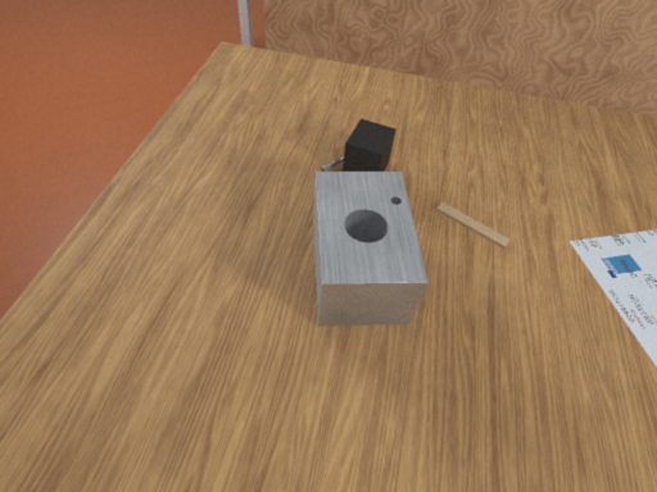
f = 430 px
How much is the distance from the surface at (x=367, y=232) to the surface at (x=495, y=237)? 160 millimetres
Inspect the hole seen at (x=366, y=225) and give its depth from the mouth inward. 39 millimetres
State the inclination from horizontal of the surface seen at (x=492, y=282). 0 deg
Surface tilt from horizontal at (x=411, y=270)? 0 deg
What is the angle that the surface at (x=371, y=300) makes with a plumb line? 0 deg
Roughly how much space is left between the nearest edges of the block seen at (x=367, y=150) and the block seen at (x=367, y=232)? 51 millimetres
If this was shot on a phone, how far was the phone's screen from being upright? 52 deg
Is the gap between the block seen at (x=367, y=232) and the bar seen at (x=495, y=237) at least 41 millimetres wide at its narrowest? yep
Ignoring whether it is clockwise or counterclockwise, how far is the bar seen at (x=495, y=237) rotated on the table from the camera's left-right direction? 39 deg
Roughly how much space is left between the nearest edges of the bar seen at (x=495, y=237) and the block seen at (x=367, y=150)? 77 millimetres
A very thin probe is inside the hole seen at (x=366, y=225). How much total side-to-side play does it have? 40 millimetres
